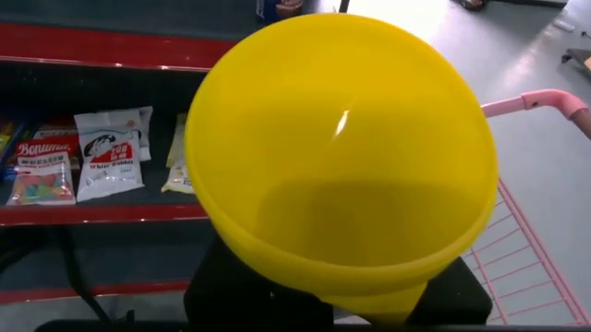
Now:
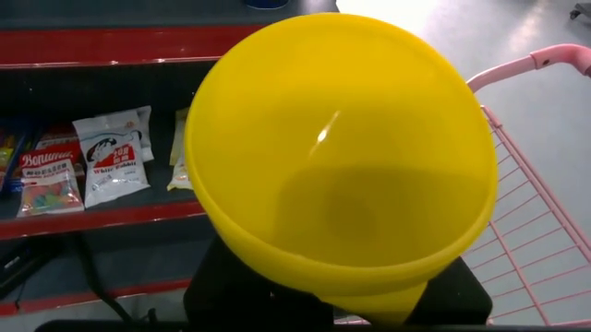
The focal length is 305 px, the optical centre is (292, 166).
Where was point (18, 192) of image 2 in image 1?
[11, 180]
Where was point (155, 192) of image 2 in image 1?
[149, 192]
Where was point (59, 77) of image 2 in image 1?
[66, 71]
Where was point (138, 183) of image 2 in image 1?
[133, 181]
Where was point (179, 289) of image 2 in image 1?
[160, 291]
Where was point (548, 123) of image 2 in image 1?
[535, 159]
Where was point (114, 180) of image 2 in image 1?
[110, 176]
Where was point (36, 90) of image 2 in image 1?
[41, 81]
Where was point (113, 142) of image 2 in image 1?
[112, 139]
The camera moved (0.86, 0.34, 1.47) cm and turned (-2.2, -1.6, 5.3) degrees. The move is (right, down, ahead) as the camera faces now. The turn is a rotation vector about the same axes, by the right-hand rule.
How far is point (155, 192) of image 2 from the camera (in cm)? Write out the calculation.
Match in image 1: (149, 192)
Lens distortion: small
Without the rotation = (149, 192) rotated by (2.2, 1.6, -5.3) degrees = (162, 192)
Parallax in x = 162 - 155 = 7 px, too small to triangulate
Depth ≈ 66.5 cm
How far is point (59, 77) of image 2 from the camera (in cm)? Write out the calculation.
Match in image 1: (66, 71)
Lens distortion: small
Without the rotation = (66, 71) rotated by (2.2, 1.6, -5.3) degrees = (68, 81)
Parallax in x = 68 - 59 = 9 px, too small to triangulate
Depth ≈ 68.3 cm
